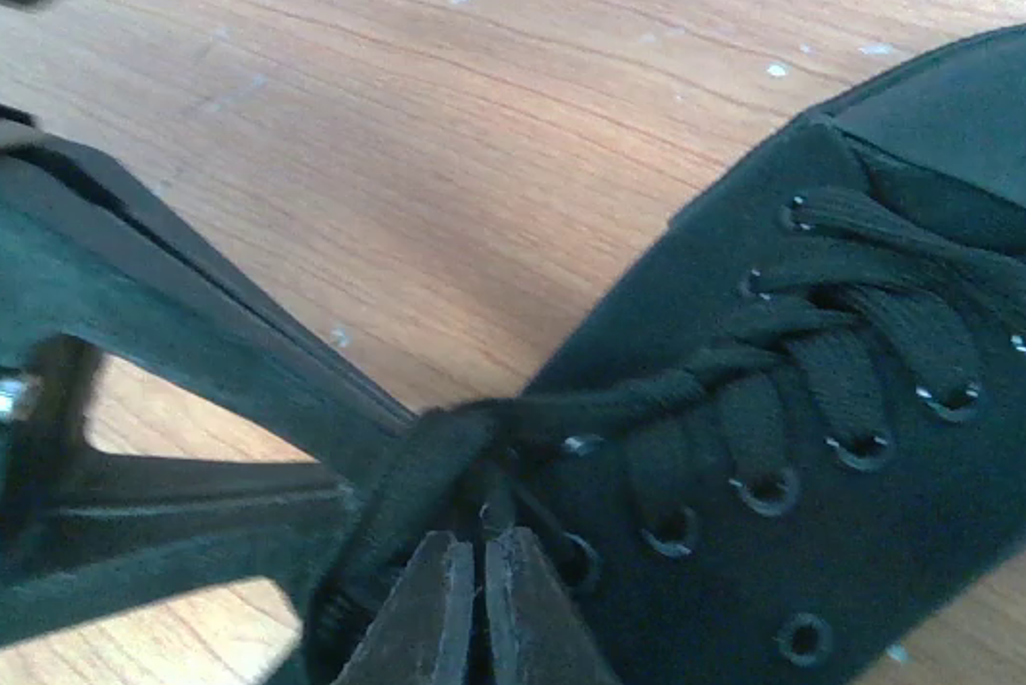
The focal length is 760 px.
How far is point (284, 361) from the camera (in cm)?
10.3
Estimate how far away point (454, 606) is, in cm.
7.3
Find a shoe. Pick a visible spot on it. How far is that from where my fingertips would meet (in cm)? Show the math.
Where the fingertips would meet: at (478, 571), depth ≈ 9.5 cm
Shoe: at (812, 419), depth ≈ 13.0 cm
Ahead = object depth − fingertip depth = 13.0 − 9.5 = 3.5 cm
Right of the fingertips ≈ 5.8 cm
Down from the fingertips ≈ -1.4 cm
Total distance = √(ahead² + right² + down²) = √(3.5² + 5.8² + (-1.4)²) = 6.9 cm
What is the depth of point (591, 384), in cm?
15.2
